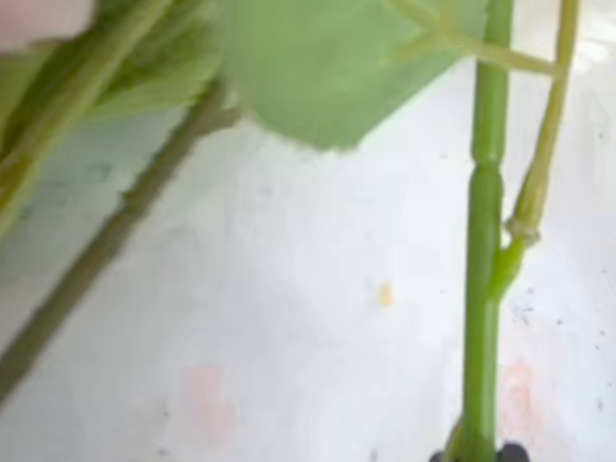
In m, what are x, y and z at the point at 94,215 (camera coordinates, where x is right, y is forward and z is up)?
(-0.036, 0.129, 0.004)

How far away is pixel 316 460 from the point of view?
0.546 feet

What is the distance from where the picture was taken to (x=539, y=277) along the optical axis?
10.06 inches

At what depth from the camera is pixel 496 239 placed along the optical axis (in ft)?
0.28

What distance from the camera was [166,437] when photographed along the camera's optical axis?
0.458ft

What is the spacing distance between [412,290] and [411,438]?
0.04 m

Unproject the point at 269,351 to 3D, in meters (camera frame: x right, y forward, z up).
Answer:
(-0.006, 0.157, -0.024)

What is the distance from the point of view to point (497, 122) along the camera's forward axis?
0.09 meters

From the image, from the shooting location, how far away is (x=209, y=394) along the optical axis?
14.6 centimetres

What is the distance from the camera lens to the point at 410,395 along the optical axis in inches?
7.61

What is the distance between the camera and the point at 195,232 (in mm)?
144

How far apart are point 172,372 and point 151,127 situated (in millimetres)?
44

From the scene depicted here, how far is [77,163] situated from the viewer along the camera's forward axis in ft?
0.42

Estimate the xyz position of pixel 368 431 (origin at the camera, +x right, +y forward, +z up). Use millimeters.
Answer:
(18, 180, -48)
